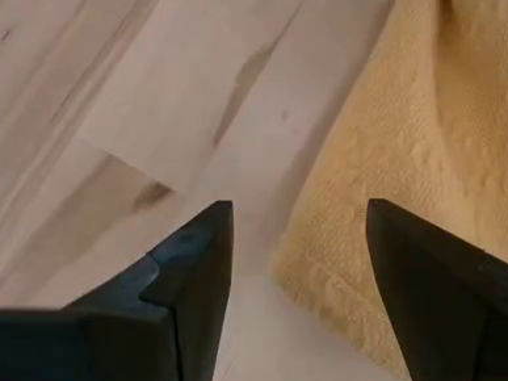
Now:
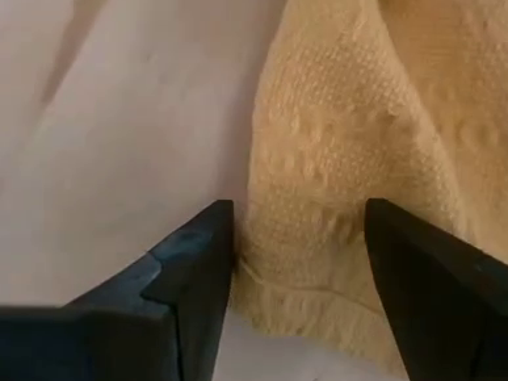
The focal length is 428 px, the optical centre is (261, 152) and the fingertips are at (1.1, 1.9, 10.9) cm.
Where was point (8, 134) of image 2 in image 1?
[190, 164]
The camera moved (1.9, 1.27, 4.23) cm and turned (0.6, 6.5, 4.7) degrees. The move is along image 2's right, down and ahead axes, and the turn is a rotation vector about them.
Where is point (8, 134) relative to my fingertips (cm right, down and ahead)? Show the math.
In image 1: (190, 164)
Lens distortion: small
Corrected for the turn = (190, 164) rotated by (-0.6, -6.5, -4.7) degrees = (140, 177)
Parallax in x = 140 − 8 = 132 px
Pixels from centre = 140 − 261 = -121 px
Depth = (focal length × move right − pixels from centre × move ahead) ÷ parallax = (428 × 1.9 − (-121) × 4.23) ÷ 132 = (813.2 − (-511.83)) ÷ 132 = 1325.03 ÷ 132 = 10.0 cm
Right of the camera = (x − centre x) × depth ÷ focal length = (8 − 261) × 10.0 ÷ 428 = -5.9 cm
Down from the camera = (y − centre y) × depth ÷ focal length = (134 − 152) × 10.0 ÷ 428 = -0.4 cm
From the fingertips = (right, down, depth) − fingertips = (-5.9, -0.4, 10.0) − (1.1, 1.9, 10.9) = (-7.0, -2.3, -0.9) cm
Would closing now pinch that exact spot? no
